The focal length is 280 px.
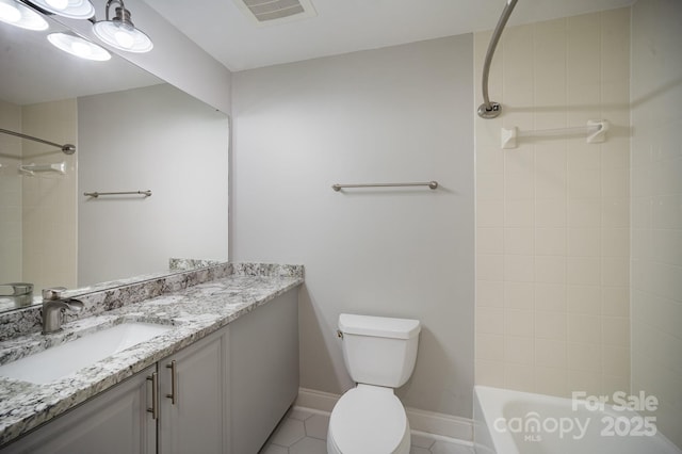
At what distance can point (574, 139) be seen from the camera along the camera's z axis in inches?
54.8

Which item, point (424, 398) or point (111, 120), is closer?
point (111, 120)

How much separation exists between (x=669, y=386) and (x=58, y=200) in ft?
8.59

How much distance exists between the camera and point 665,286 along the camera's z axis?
1.16 meters

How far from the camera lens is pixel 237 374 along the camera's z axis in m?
1.24

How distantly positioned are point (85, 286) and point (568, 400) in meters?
2.35

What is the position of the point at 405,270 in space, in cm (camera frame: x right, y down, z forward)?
(38, 26, 163)

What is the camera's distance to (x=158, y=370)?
2.87 feet

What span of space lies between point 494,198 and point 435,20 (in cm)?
99

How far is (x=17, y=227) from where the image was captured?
38.5 inches

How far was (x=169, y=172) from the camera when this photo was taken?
1.59m

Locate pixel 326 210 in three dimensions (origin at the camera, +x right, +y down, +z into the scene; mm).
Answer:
(-92, -105, 1754)

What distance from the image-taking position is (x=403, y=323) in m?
1.54

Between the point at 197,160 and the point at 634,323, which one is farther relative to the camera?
the point at 197,160

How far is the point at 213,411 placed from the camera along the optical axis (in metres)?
1.10

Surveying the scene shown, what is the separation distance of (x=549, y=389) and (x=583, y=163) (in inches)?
46.3

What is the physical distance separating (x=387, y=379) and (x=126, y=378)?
117cm

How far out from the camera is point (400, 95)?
163 cm

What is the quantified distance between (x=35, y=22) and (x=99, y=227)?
80 cm

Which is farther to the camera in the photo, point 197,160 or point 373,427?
point 197,160

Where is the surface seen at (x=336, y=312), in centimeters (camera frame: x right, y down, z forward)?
(-3, 54, 175)

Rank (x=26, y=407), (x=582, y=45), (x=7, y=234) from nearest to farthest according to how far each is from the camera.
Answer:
1. (x=26, y=407)
2. (x=7, y=234)
3. (x=582, y=45)

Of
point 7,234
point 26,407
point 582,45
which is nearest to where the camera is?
point 26,407
